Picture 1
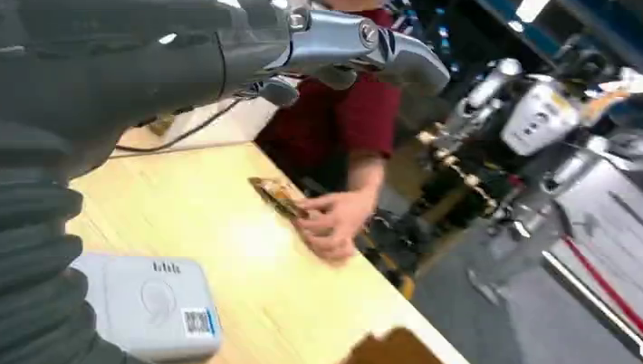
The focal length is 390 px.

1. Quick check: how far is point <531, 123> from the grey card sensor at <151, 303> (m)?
1.89
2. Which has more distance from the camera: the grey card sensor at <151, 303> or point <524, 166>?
point <524, 166>
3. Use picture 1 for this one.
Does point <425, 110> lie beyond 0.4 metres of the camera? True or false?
true
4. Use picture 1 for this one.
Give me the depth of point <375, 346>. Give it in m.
0.30
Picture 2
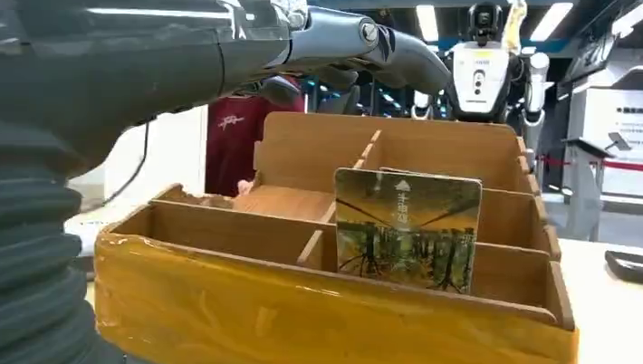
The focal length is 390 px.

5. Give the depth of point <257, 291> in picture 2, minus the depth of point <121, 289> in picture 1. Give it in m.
-0.13
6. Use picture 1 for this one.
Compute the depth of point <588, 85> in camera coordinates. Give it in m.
1.75
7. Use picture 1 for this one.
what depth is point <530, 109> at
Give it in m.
1.76
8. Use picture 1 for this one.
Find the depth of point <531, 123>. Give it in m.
1.77
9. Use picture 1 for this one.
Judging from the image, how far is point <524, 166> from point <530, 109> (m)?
0.30
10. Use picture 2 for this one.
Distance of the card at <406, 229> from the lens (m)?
0.15
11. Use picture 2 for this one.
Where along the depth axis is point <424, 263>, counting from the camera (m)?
0.15
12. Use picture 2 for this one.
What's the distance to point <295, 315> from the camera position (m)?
0.15
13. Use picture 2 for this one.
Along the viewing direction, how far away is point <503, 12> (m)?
1.93
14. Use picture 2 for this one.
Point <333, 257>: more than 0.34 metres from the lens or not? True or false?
false
